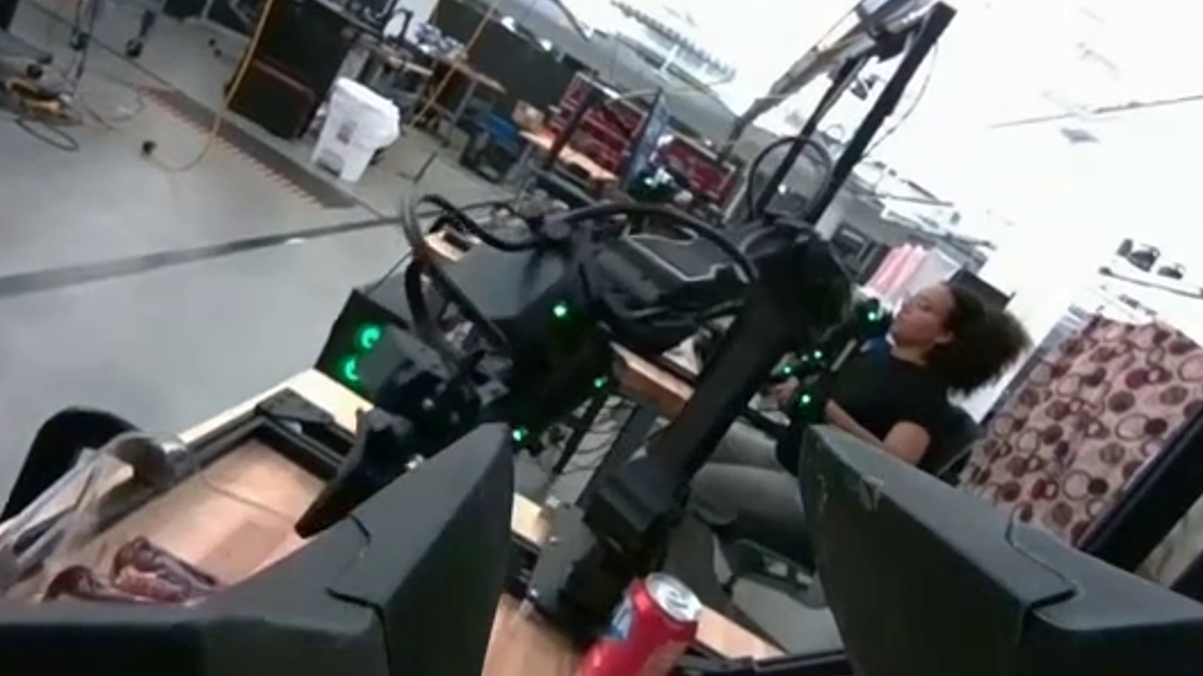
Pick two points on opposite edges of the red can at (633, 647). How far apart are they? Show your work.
Real size ≈ 6.3 cm
Edges: (606, 627), (668, 673)
Apparent size = sqrt((668 - 606)^2 + (673 - 627)^2) = 77 px
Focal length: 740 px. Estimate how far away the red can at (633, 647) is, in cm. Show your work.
Depth = focal length * real size / apparent size = 740 * 6.3 / 77 = 60.5 cm
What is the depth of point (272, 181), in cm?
442.2
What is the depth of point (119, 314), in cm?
240.4
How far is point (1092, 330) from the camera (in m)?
3.379
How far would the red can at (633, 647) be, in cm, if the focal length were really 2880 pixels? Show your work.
Depth = focal length * real size / apparent size = 2880 * 6.3 / 77 = 235.6 cm
